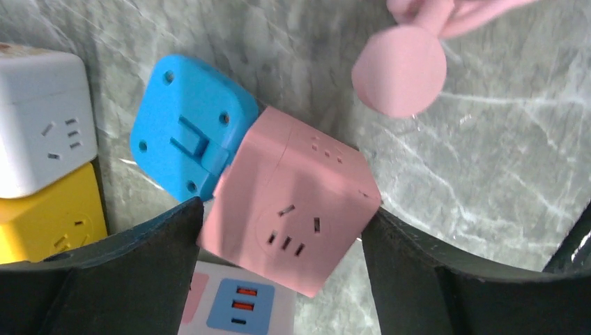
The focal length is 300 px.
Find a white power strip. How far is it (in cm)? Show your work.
Position in the image: (48, 134)
Edges: (48, 50), (48, 184)
Apparent size = 184 − 50 = 134 px
Actual size ≈ 6.3 cm
Depth = focal length × actual size / apparent size = 300 × 6.3 / 134 = 14.1 cm
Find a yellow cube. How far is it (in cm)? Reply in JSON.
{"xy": [52, 221], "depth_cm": 14.5}
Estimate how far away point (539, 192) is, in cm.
17.4
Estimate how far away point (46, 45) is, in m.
0.159
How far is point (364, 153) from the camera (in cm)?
17.1
